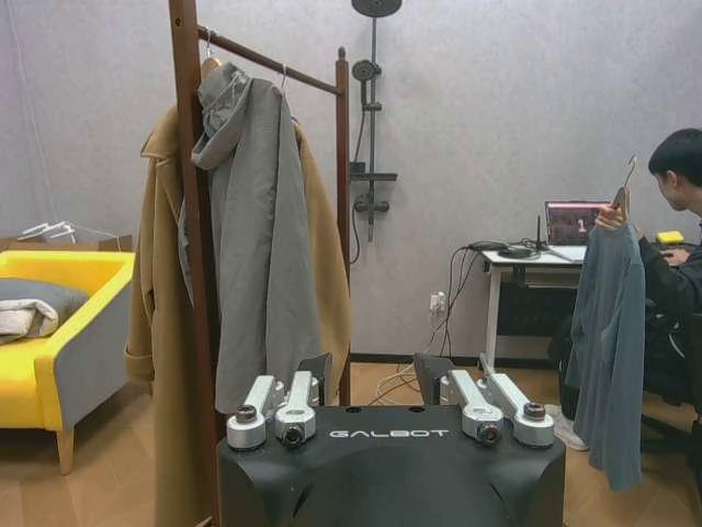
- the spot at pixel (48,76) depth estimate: 2.48m.
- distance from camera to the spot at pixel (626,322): 1.20m.
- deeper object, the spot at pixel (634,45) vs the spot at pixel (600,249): The spot at pixel (634,45).
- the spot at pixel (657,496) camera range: 1.54m.
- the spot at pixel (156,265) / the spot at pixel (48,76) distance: 2.23m.
